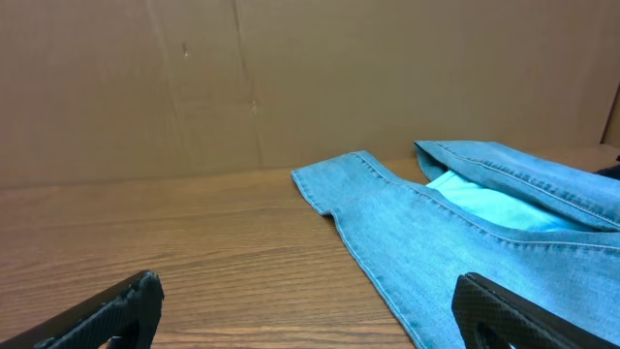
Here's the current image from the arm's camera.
Question: Which of the spot at pixel column 77, row 291 and the spot at pixel column 182, row 161 is at the front, depth-wise? Use a full sentence.
Answer: Of the two, the spot at pixel column 77, row 291 and the spot at pixel column 182, row 161, the one nearest the camera is the spot at pixel column 77, row 291.

Question: Looking at this photo, what's the depth of the clothes at column 455, row 233? Use a full sentence.
Answer: The camera is separated from the clothes at column 455, row 233 by 384 mm.

Question: what is distance of the spot at pixel column 280, row 144 to the camera
Use a full sentence.
Answer: The distance between the lens and the spot at pixel column 280, row 144 is 622 mm.

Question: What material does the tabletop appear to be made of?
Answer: The tabletop appears to be made of wood.

Question: Camera distance of the spot at pixel column 223, row 240? Use a full sentence.
Answer: Relative to the camera, the spot at pixel column 223, row 240 sits at a depth of 437 mm.

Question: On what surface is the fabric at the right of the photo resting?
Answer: On the wooden tabletop.

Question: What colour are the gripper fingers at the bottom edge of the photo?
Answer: The gripper fingers are black.

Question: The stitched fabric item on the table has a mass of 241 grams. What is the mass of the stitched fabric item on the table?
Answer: The stitched fabric item has a mass of 241 grams.

